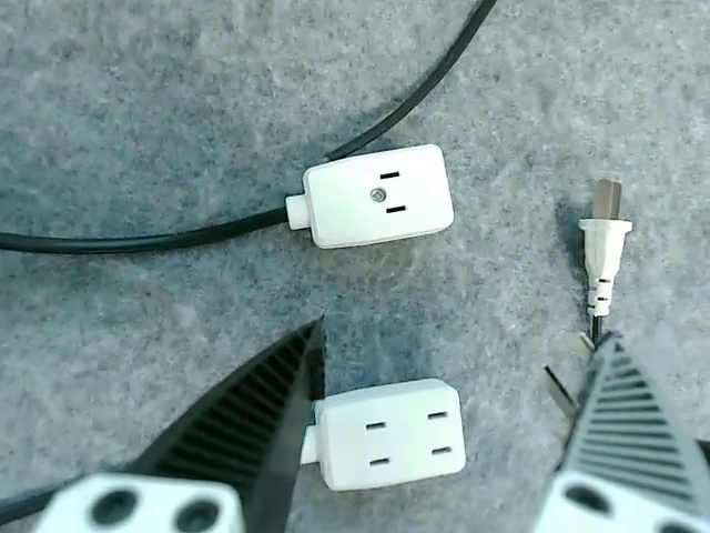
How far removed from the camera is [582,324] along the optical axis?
204 mm

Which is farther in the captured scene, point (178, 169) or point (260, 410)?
point (178, 169)

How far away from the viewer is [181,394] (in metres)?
0.197

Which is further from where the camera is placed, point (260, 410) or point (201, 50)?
point (201, 50)

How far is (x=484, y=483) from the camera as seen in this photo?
19.3 centimetres

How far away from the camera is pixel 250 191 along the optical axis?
8.12 inches

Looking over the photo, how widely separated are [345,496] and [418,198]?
4.58 inches

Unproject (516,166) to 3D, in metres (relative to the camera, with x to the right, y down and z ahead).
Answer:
(0.069, -0.044, 0.215)

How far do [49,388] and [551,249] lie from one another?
0.686 feet

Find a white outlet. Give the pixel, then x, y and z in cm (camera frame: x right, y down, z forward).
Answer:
[388,435], at (1.2, 5.8, 17.3)

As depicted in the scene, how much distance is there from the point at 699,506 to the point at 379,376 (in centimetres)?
12.9

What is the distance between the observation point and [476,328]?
0.669 feet

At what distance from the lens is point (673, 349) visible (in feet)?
0.660

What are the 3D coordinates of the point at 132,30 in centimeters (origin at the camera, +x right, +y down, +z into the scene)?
(-9.9, -10.5, 22.4)

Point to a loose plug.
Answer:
(606, 247)

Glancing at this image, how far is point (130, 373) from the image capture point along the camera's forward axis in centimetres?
19.8

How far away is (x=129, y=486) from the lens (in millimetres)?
76

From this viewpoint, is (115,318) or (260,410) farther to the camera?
(115,318)

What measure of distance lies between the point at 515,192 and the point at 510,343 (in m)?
0.064
